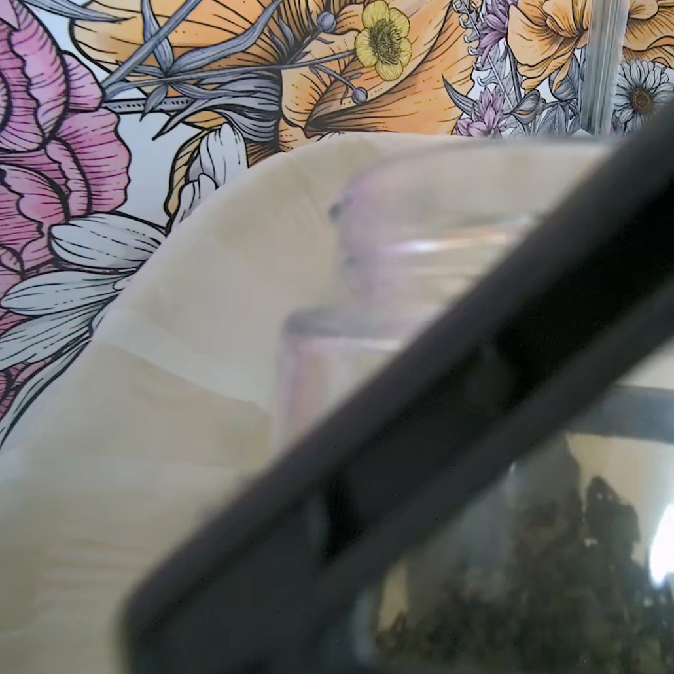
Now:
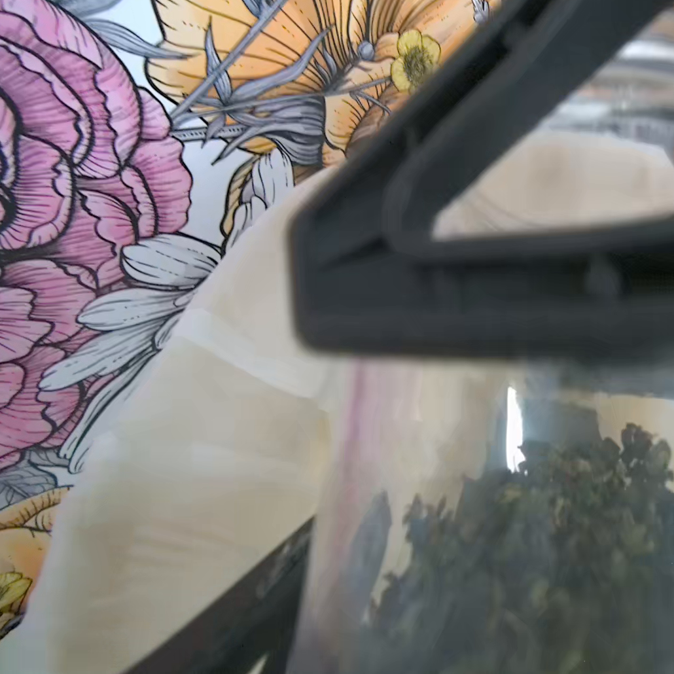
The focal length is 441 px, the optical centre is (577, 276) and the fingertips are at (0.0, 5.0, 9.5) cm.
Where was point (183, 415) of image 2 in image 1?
[105, 426]
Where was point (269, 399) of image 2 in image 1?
[207, 403]
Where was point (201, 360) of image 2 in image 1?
[127, 365]
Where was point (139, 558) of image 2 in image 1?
[55, 582]
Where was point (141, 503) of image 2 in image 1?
[54, 523]
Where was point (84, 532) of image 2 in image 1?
out of view
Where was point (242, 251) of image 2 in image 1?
[180, 242]
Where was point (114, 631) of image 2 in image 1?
[26, 663]
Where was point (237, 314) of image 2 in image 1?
[170, 313]
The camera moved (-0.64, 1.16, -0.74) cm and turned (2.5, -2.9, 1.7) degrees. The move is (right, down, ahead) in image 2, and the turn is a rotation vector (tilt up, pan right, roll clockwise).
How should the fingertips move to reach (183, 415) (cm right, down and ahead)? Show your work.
Match in image 1: (105, 426)
Lens distortion: small
Corrected for the turn = (105, 426) rotated by (-2.5, 2.9, -1.7) degrees = (148, 453)
Parallax in y = 453 - 415 = 38 px
Pixels from centre = 453 - 276 = 177 px
Depth = (focal length * move down - pixels from centre * move ahead) / parallax = (441 * 1.16 - 177 * (-0.74)) / 38 = (511.56 - (-130.98)) / 38 = 642.54 / 38 = 16.9 cm
Right of the camera ≈ -15.1 cm
Down from the camera ≈ 5.0 cm
From the fingertips = (right, down, depth) - fingertips = (-15.1, 5.0, 16.9) - (0.0, 5.0, 9.5) = (-15.1, 0.0, 7.4) cm
Is that point where the fingertips would close? no
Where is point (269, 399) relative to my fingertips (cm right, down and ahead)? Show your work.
Match in image 1: (207, 403)
Lens distortion: small
Corrected for the turn = (207, 403) rotated by (-2.5, 2.9, -1.7) degrees = (243, 429)
Parallax in y = 429 - 399 = 30 px
Pixels from centre = 429 - 276 = 153 px
Depth = (focal length * move down - pixels from centre * move ahead) / parallax = (441 * 1.16 - 153 * (-0.74)) / 30 = (511.56 - (-113.22)) / 30 = 624.78 / 30 = 20.8 cm
Right of the camera ≈ -14.5 cm
Down from the camera ≈ 5.5 cm
From the fingertips = (right, down, depth) - fingertips = (-14.5, 5.5, 20.8) - (0.0, 5.0, 9.5) = (-14.5, 0.5, 11.3) cm
Is that point where the fingertips would close? no
